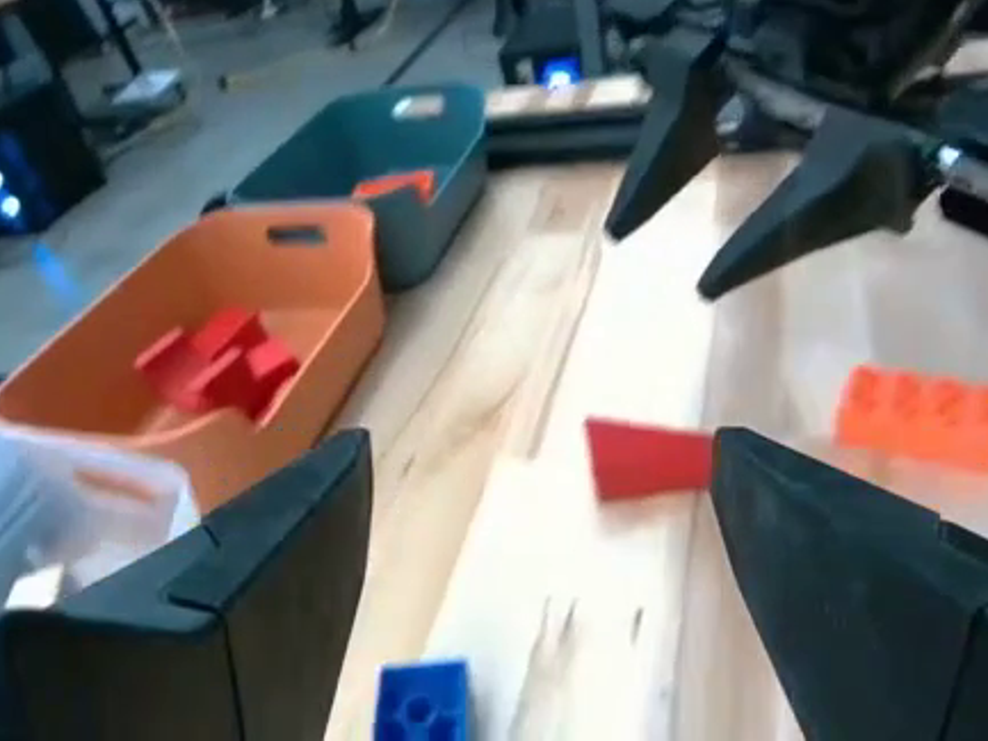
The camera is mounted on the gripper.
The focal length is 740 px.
**Question:** What side-to-side motion aligns the claw with the red block seen at column 651, row 459?
**Answer:** right 0.069 metres

**Question:** Looking at this frame, how far are the fingertips from the orange studded block seen at column 918, row 418?
**Answer:** 0.265 metres

**Question:** Before grasping the blue block seen at column 423, row 707, what lateral and vertical alignment move is needed?
**Answer:** left 0.027 metres, down 0.155 metres

**Question:** Moving forward 0.15 metres along where it's aimed, does the hand stay short of the red block seen at column 651, row 459?
**Answer:** yes

